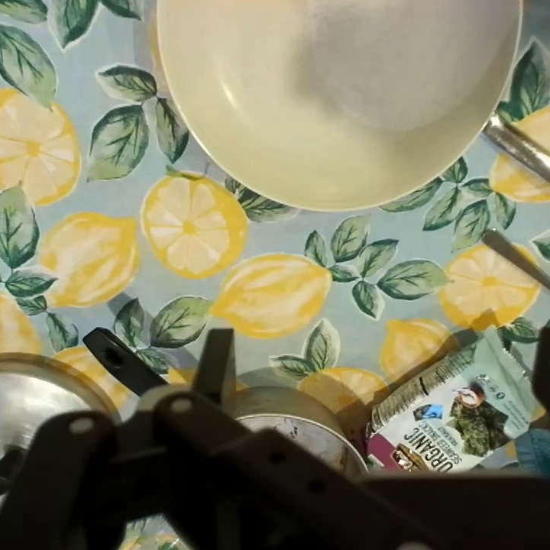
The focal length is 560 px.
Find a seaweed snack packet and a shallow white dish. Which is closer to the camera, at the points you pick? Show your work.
Seaweed snack packet: at (457, 411), depth: about 43.3 cm
Shallow white dish: at (301, 128), depth: about 37.3 cm
Compare the depths: 37.3 < 43.3
Closer: shallow white dish
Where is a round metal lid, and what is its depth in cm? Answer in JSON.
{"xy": [6, 392], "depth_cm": 43.0}
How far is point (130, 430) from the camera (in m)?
0.115
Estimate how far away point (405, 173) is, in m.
0.373
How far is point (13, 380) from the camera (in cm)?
42.7
